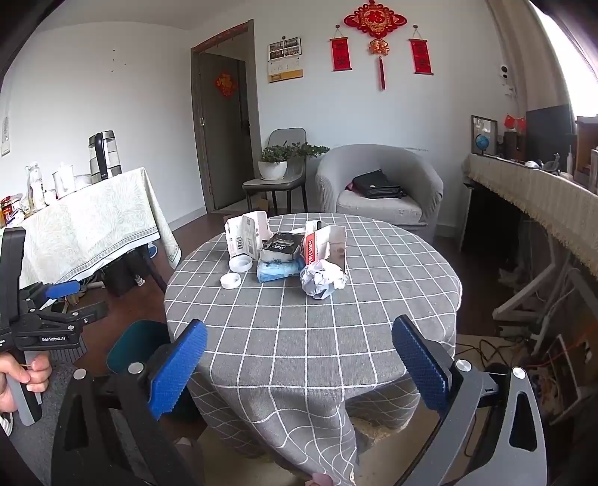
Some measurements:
Is point (275,196) or point (220,349) the nearer one?
point (220,349)
Is the distance from the camera to point (410,152) smaller than the distance from the camera to point (237,299)?
no
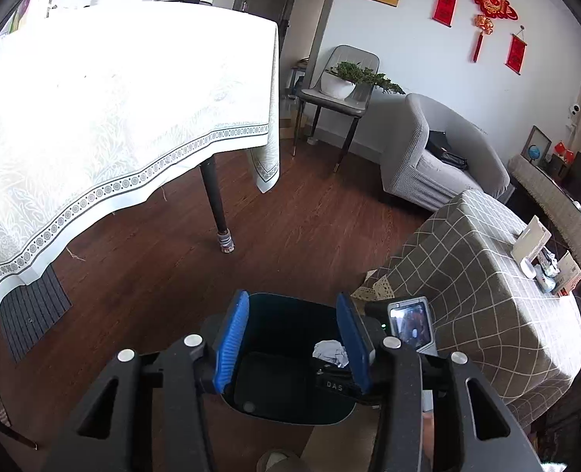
Is point (198,76) or point (408,216) the nearer one?
point (198,76)
Is the distance from the camera to point (311,274) smaller than the distance from the camera to point (312,184)?
yes
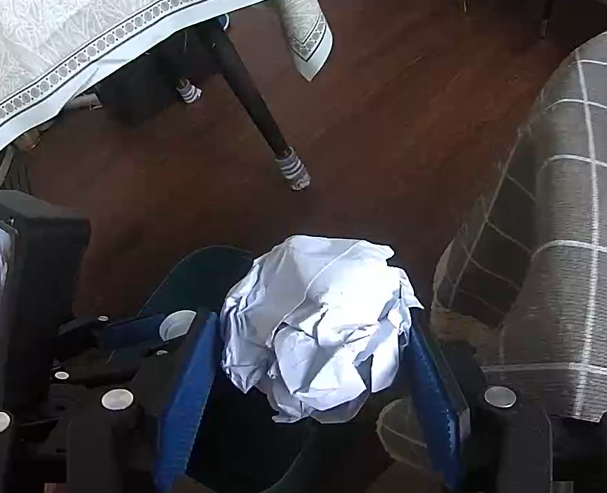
Is point (395,1) or point (476,240) the nearer one?
point (476,240)
Is the distance from the camera to point (602,360) smaller than the distance from the camera to point (504,99)?
yes
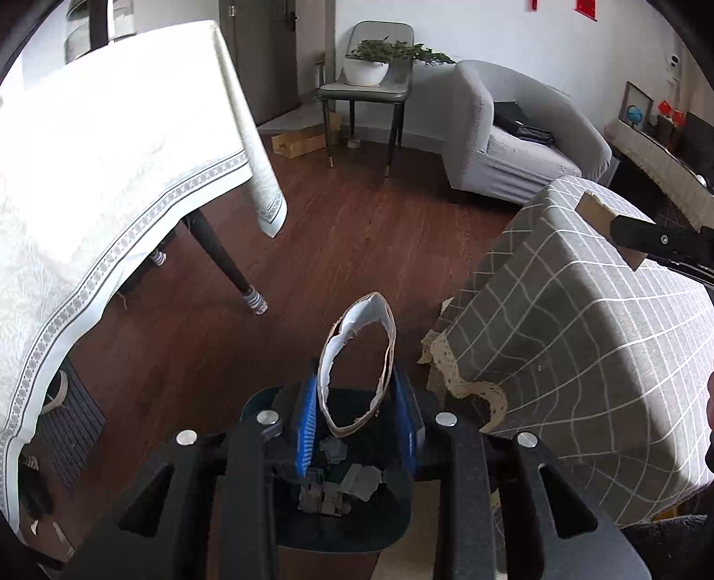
Is point (161,396) or point (348,518) the nearer one?
point (348,518)
Is the distance from the camera to point (429,207) smaller than the distance from the camera to point (443,280)?
no
